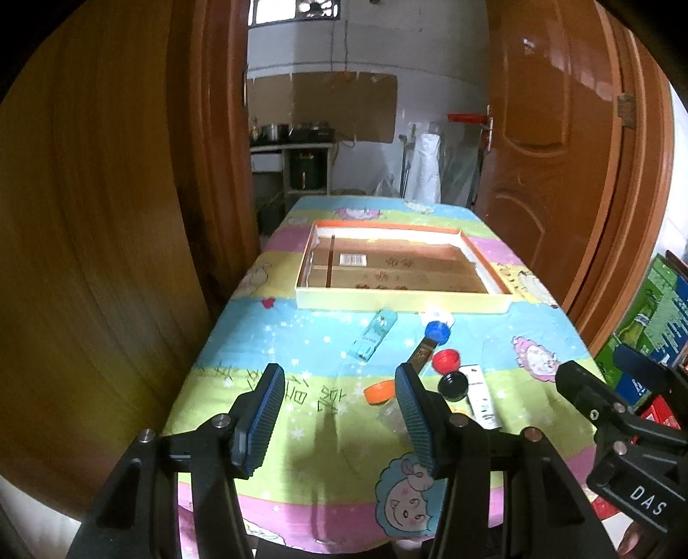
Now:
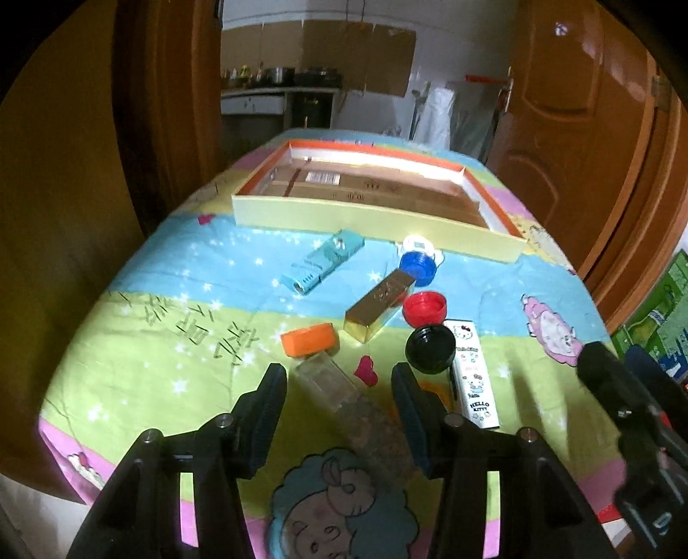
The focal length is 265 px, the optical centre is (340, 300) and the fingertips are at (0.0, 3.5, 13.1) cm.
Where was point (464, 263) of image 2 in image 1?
[468, 321]
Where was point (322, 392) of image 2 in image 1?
[396, 422]
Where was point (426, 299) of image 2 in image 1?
[446, 354]
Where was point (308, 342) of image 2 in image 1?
[383, 394]
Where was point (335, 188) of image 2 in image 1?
[365, 269]
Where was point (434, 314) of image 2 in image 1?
[453, 365]
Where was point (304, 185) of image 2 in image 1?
[339, 268]
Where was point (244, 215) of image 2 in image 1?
[305, 302]
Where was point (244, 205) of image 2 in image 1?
[305, 295]
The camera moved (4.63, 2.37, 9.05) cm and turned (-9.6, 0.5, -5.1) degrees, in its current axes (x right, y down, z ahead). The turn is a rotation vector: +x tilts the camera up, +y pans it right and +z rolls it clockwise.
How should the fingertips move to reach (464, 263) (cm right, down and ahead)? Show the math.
Match in image 1: (468, 321)
Lens distortion: too large to triangulate
Depth by eye ≈ 23.0 cm
Right of the camera ≈ 11.7 cm
Down from the camera ≈ -3.5 cm
From the fingertips = (right, down, depth) − fingertips = (11.7, -3.5, 23.0) − (0.0, 3.5, 13.1) = (11.7, -7.0, 9.9) cm
If I closed now, would that point be between the fingertips? no
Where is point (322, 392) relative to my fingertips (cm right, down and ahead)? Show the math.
Match in image 1: (396, 422)
Lens distortion: too large to triangulate
Depth by eye ≈ 12.3 cm
Right of the camera ≈ -0.9 cm
Down from the camera ≈ 4.5 cm
From the fingertips = (right, down, depth) − fingertips = (-0.9, 4.5, 12.3) − (0.0, 3.5, 13.1) = (-0.9, 1.0, -0.8) cm
If I closed now, would that point be between the fingertips? yes
